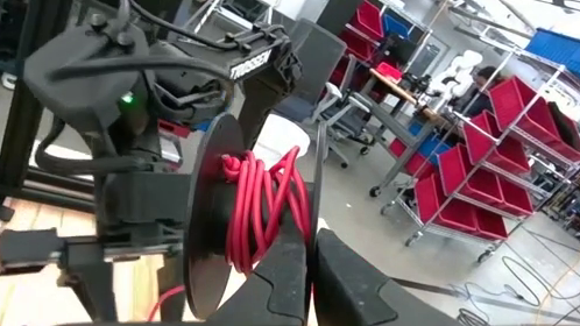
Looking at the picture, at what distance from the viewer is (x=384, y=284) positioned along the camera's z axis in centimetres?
6.9

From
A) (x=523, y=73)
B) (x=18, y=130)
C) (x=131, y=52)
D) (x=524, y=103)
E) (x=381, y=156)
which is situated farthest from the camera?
(x=381, y=156)

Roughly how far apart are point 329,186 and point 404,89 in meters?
1.37

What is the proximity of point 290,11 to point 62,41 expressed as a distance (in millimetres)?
5151

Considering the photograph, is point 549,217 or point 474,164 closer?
point 474,164

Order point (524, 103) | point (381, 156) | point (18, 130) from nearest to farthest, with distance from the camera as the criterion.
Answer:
1. point (18, 130)
2. point (524, 103)
3. point (381, 156)

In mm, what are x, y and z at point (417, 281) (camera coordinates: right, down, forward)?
(958, 893, 2838)

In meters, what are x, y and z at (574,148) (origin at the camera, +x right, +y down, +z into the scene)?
(2.382, -0.119, 3.240)

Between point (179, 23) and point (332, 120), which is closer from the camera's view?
point (179, 23)

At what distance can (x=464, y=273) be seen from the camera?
133.65 inches

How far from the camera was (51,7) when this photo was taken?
474mm

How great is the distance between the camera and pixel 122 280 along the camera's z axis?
1.903ft

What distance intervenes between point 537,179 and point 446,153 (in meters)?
0.95

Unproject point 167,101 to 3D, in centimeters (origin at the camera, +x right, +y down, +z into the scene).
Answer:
(-9.6, -4.7, 29.0)

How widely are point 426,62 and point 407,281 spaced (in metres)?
3.41

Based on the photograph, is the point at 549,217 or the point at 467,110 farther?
the point at 549,217

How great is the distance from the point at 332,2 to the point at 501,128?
2.67 meters

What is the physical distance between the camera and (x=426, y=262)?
319.2 cm

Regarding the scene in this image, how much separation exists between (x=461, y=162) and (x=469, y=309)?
1174 mm

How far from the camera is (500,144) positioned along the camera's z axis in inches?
123.50

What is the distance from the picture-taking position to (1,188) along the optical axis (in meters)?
0.58

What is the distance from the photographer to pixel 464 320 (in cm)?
266.2

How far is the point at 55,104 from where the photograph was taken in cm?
21.7
